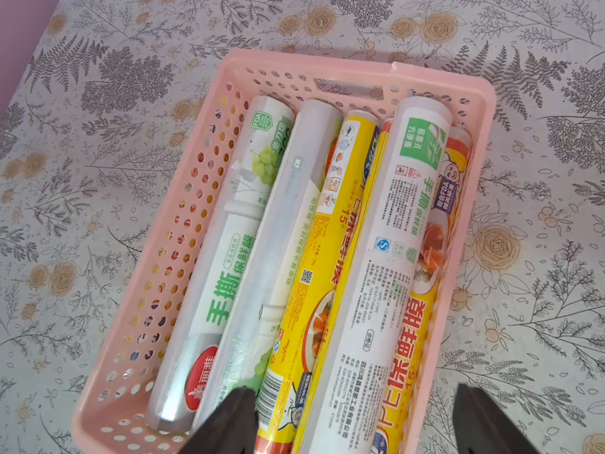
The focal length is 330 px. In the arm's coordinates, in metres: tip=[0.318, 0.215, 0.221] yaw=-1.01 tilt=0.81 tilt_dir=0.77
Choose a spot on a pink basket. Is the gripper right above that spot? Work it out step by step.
Pink basket: at (112, 435)
Spot straight below the gripper: (400, 369)
Gap right in the picture ~ -0.229 m
Gap up in the picture ~ -0.049 m
Picture right, in the arm's axes = (cos(yaw), sin(yaw)) = (cos(-1.01), sin(-1.01)) = (0.532, -0.847)
Picture up, in the arm's axes = (-sin(yaw), cos(yaw)) = (0.847, 0.532)
Move = gap right * picture right + gap up * picture up = -0.229 * (0.532, -0.847) + (-0.049) * (0.847, 0.532) = (-0.163, 0.168) m
New position = tip + move = (0.318, 0.215) + (-0.163, 0.168) = (0.155, 0.383) m
Distance to move = sqrt((-0.163)**2 + 0.168**2) = 0.234 m
Lined up (within 0.02 m)? 0.234 >= 0.02, so no
